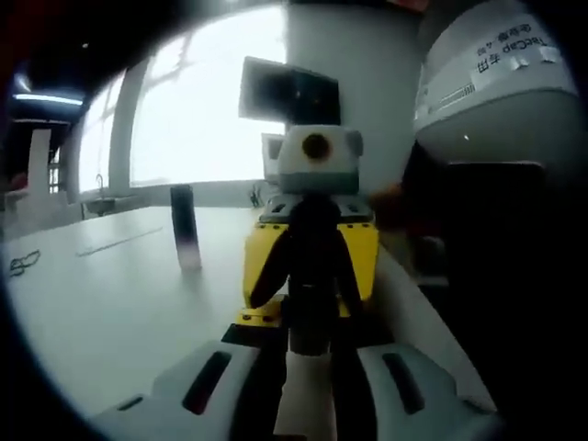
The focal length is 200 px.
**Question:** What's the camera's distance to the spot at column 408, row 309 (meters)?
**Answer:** About 0.16 meters.

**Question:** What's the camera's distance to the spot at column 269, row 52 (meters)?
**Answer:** About 1.15 meters.

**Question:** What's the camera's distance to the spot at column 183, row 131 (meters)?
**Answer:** About 1.34 meters.

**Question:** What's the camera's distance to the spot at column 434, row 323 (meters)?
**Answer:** About 0.13 meters.

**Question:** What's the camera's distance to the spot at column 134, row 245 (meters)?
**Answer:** About 0.33 meters.

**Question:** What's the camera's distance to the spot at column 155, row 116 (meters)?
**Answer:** About 1.35 meters.

